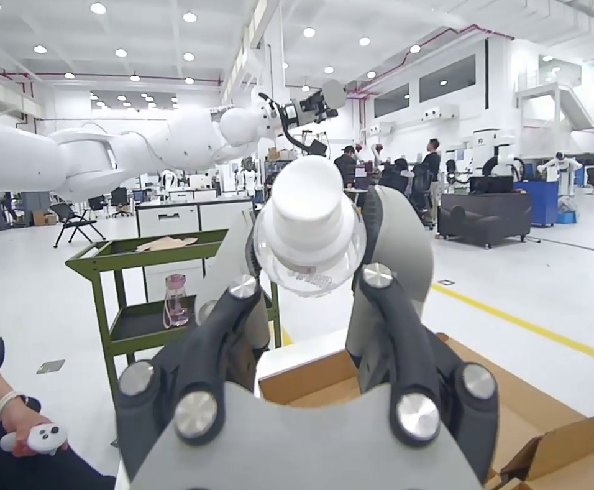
which of the spot at (456, 420) and the spot at (97, 69) does the camera see from farther away
A) the spot at (97, 69) B) the spot at (456, 420)
A
Relative to the camera, is the spot at (5, 88) farther off than the spot at (589, 258)?
A) No B) Yes
B
Identify the one closer to the camera: the spot at (143, 324) or the spot at (356, 124).
A) the spot at (356, 124) B) the spot at (143, 324)
B
Depth estimate for the spot at (43, 33), please.
A) 2.97 meters B) 4.63 meters C) 1.91 meters
B
